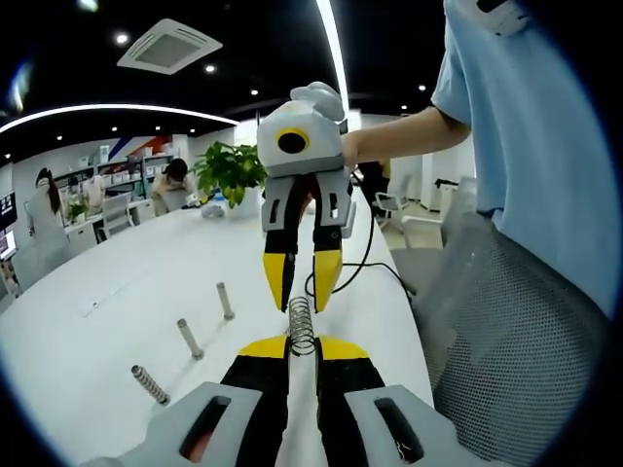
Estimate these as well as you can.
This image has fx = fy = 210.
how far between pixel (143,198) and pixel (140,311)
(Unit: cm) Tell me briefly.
Roughly 393.5 cm in a straight line.
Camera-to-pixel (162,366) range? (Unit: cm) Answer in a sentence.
I'd estimate 16.9 cm.
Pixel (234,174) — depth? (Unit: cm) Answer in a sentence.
I'd say 68.9 cm.
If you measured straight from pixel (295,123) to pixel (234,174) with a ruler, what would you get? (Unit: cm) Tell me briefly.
Just about 62.1 cm.
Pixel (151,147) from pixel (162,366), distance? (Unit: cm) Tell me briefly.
approx 648.8 cm
